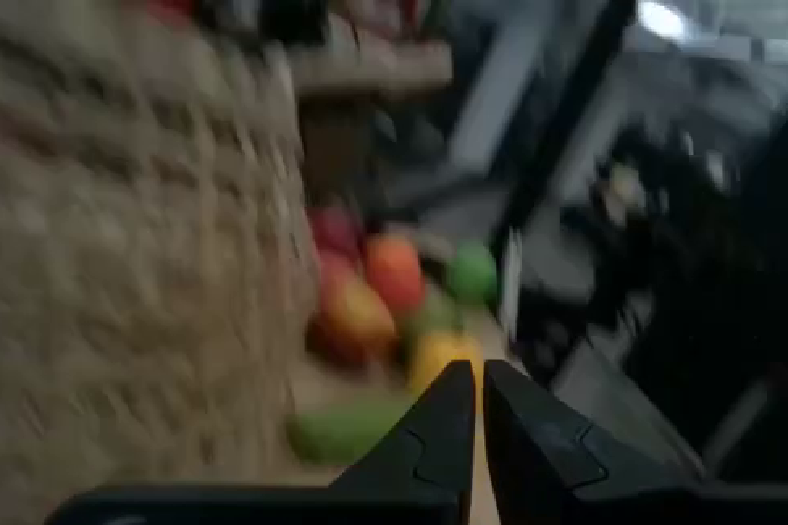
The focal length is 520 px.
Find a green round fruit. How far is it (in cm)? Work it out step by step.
Location: (472, 281)
Edge pixels: (472, 243), (472, 304)
Size in pixels = 304 − 243 = 61 px
Real size ≈ 9.2 cm
Depth = focal length × real size ÷ size in pixels = 520 × 9.2 ÷ 61 = 78.4 cm
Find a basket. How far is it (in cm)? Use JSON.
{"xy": [113, 244], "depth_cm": 18.4}
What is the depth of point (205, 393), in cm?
22.5
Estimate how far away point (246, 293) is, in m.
0.233
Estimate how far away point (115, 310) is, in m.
0.185
